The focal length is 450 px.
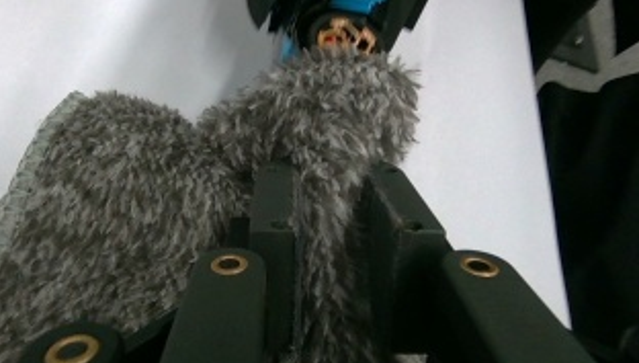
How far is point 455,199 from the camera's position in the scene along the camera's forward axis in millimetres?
188

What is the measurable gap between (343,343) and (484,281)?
28mm

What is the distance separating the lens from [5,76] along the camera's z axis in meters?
0.152

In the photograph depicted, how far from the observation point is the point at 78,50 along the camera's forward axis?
164 mm

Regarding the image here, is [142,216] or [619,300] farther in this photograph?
[619,300]

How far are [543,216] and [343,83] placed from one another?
13.7cm

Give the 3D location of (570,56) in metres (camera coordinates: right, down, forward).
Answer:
(0.719, -0.361, 1.315)

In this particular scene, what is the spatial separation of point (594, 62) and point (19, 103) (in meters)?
1.522

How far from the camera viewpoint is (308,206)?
9.0cm

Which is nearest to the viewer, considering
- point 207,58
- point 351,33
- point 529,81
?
point 351,33

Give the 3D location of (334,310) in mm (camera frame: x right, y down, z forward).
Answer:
(3, 24, 84)

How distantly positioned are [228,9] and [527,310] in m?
0.175

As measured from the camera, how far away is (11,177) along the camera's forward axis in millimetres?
139

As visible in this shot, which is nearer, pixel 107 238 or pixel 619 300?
pixel 107 238

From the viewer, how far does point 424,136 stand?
196mm

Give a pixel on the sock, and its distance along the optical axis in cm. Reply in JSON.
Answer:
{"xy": [130, 206], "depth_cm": 9.5}

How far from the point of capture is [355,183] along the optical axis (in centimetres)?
9.3

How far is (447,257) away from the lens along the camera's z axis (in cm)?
7.4
